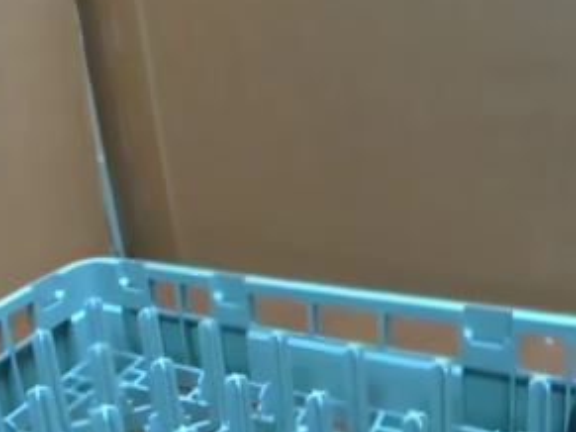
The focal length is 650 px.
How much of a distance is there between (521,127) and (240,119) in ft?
0.960

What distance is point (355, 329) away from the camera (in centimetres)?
59.7

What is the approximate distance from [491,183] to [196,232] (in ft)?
1.177

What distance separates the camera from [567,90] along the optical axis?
55.4 centimetres

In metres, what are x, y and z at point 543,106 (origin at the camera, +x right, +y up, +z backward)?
(0.223, 0.097, -0.568)

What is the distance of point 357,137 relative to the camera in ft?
2.156

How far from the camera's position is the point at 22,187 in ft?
2.271

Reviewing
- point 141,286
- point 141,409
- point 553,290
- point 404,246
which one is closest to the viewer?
point 141,409

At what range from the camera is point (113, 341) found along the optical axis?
54.1cm

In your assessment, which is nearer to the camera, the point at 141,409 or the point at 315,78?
the point at 141,409

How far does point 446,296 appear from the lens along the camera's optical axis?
0.677 metres

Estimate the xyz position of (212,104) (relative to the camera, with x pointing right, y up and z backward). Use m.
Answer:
(-0.085, 0.126, -0.717)

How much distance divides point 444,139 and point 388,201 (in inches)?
3.47

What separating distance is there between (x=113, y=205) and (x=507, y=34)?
528mm

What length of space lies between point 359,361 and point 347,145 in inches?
12.49

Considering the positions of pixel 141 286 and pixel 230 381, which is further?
pixel 141 286

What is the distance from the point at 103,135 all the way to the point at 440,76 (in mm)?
432

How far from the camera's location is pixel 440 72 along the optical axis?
0.595 m

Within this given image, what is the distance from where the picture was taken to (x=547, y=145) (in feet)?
1.899

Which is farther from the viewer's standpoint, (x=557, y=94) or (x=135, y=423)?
(x=557, y=94)

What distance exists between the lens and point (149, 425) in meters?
0.444

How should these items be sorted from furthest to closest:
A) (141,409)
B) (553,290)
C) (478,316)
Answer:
(553,290)
(141,409)
(478,316)

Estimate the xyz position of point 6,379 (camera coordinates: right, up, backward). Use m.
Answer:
(-0.212, -0.123, -0.480)
